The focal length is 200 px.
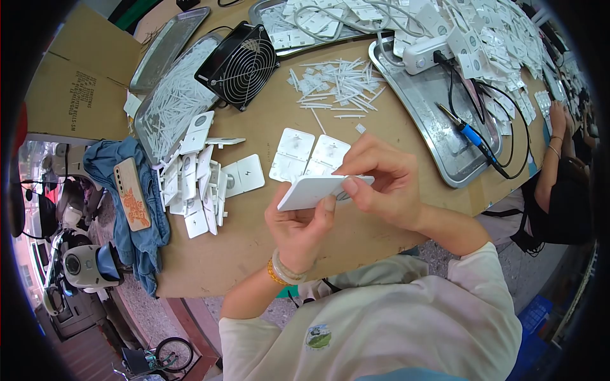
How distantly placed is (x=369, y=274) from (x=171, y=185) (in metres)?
0.438

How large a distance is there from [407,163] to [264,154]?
22.6cm

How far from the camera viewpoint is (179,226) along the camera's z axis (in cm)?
33.9

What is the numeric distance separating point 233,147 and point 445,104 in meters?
0.404

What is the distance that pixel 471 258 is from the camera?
0.696ft

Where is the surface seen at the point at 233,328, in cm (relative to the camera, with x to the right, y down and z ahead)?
(-11.9, 21.9, 24.0)

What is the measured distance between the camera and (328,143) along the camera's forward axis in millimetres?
301

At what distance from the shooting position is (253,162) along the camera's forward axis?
0.975 ft

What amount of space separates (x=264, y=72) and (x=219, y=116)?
120 millimetres

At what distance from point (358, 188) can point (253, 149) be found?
0.722 ft

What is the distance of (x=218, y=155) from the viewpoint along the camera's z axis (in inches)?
12.81

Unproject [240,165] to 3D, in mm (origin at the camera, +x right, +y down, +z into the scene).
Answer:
(-110, -44, 305)

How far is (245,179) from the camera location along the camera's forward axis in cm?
30.2

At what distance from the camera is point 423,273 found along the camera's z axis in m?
0.407

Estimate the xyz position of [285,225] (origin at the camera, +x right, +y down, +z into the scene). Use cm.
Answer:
(-2.3, 3.4, 19.9)

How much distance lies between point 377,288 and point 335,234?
0.163 metres

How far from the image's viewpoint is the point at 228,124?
12.67 inches

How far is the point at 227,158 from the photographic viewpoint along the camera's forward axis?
32.0 centimetres
